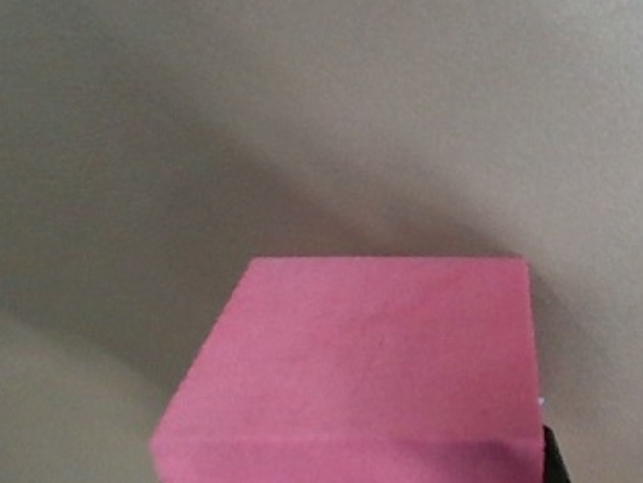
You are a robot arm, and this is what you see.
Need the farther of the spot at <313, 220> and the spot at <627, 46> from the camera.
The spot at <313, 220>.
Need the farther of the spot at <502, 62> and the spot at <33, 188> from the camera.
The spot at <33, 188>.
Need the farther of the spot at <344, 44> and the spot at <298, 457> from the camera.
The spot at <344, 44>.
How far does the camera sit from the spot at <403, 161> (centimeters)? Spell it out.
Sixteen centimetres.
Give me the direct distance from the spot at <33, 188> to the spot at <403, 161>. Use centimeters. Spell it out.
Eight centimetres.
How far are the spot at <298, 457> and the spot at <627, 46> from each other (centimeters)? Spell it out.
Nine centimetres.
From the spot at <313, 220>, how far is the spot at <502, 62> (centimeters)? Spell it out.
Five centimetres.
